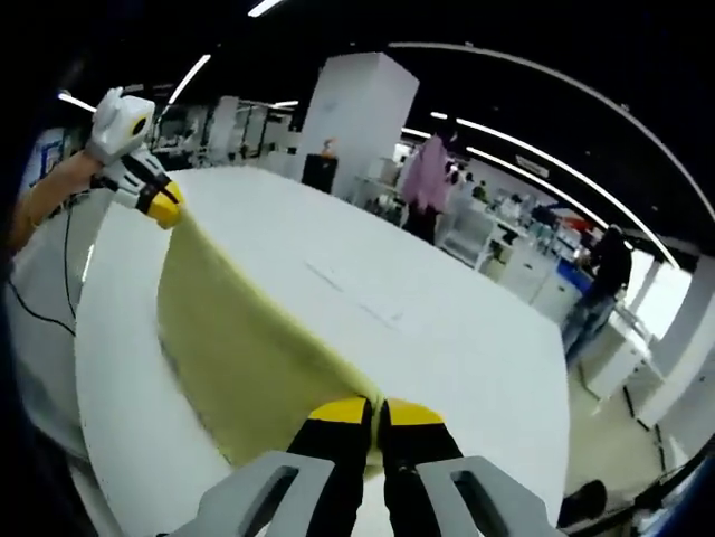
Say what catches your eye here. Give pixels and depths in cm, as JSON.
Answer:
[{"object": "table", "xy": [448, 336], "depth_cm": 46.8}]

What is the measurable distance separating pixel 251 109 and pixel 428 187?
4.60m

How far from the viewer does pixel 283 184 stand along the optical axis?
3.821 feet

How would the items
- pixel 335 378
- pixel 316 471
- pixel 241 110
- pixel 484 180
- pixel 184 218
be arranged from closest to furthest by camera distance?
pixel 316 471, pixel 335 378, pixel 184 218, pixel 241 110, pixel 484 180

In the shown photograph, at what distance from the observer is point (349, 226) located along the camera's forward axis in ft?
2.74

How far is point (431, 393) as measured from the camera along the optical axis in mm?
339

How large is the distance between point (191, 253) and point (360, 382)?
0.20m

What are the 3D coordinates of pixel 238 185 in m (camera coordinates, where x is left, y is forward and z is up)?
(0.678, 1.003, 0.527)

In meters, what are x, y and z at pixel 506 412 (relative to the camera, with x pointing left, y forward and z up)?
(-0.236, 0.320, -0.216)

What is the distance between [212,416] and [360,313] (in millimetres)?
326

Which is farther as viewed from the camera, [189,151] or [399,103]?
[189,151]

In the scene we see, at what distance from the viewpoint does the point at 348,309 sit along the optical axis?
0.46 m

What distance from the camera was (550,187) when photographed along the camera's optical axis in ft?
12.90

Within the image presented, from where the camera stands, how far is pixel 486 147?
14.022 ft

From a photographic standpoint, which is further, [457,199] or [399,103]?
[399,103]

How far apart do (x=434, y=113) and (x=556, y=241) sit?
12.170ft

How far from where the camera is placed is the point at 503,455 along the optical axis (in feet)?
0.80

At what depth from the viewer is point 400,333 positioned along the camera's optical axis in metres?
0.44
